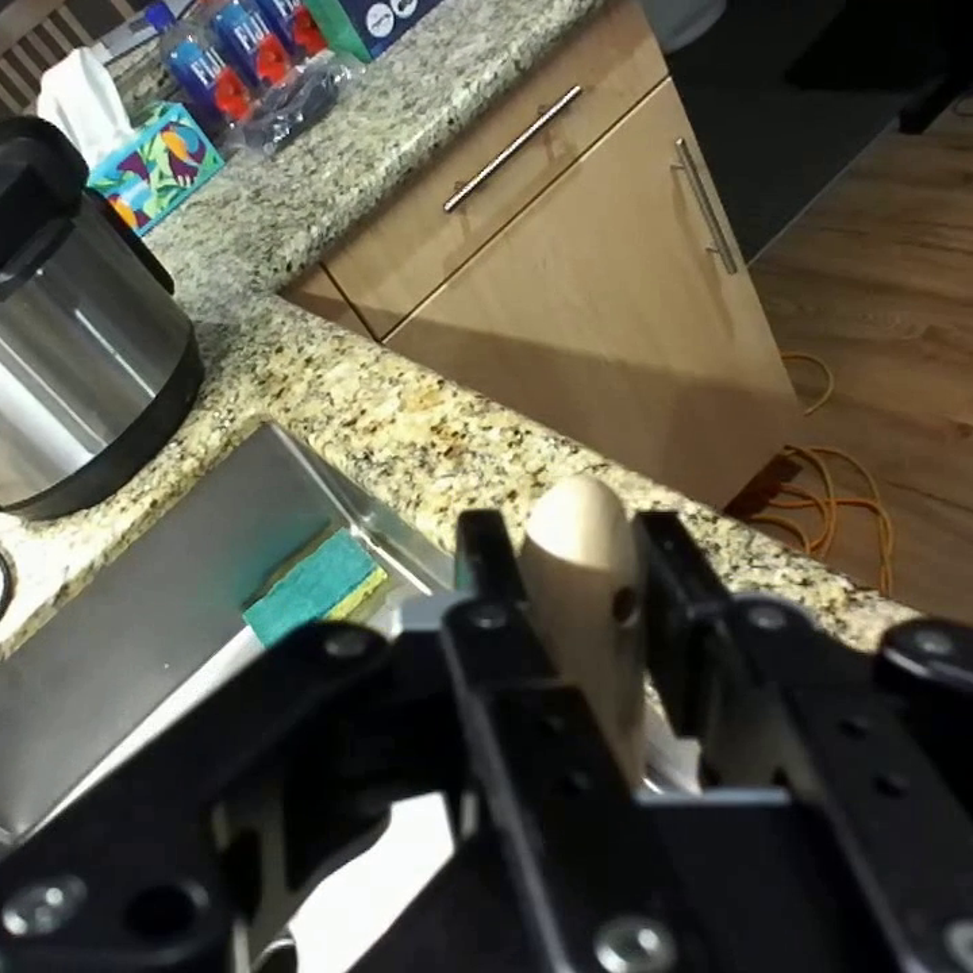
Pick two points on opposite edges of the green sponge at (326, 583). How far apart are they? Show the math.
True span ≈ 11.4 cm
Edges: (261, 643), (366, 549)
Span in pixels = √((366 - 261)² + (643 - 549)²) = 141 px
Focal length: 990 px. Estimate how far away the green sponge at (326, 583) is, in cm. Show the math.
Depth = focal length · true span / span in pixels = 990 · 11.4 / 141 = 80.0 cm
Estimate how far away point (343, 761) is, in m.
0.121
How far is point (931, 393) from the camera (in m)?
1.496
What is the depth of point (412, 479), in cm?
60.5
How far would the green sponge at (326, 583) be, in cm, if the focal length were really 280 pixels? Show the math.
Depth = focal length · true span / span in pixels = 280 · 11.4 / 141 = 22.6 cm
